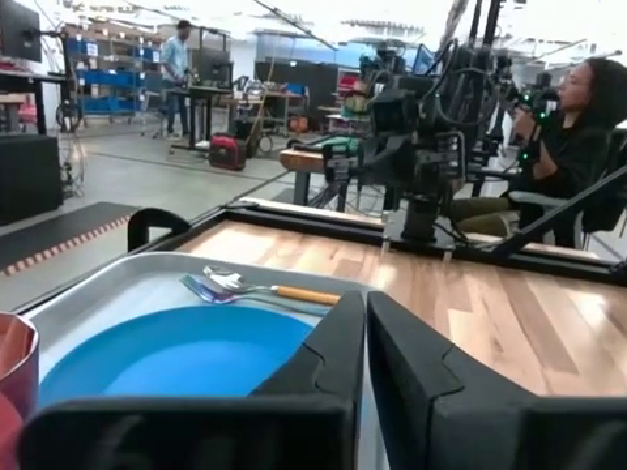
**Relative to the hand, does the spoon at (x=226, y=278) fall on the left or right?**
Looks like left.

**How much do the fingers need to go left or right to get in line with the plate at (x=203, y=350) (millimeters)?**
It comes to 134mm to the left.

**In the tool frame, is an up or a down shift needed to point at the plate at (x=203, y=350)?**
Shift down.

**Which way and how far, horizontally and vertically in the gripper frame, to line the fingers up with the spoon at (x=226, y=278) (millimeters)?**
Go 142mm to the left and 175mm down.

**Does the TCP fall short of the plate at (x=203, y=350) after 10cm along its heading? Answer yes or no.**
yes

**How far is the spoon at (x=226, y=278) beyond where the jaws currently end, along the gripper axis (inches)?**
About 15.3in along the axis.

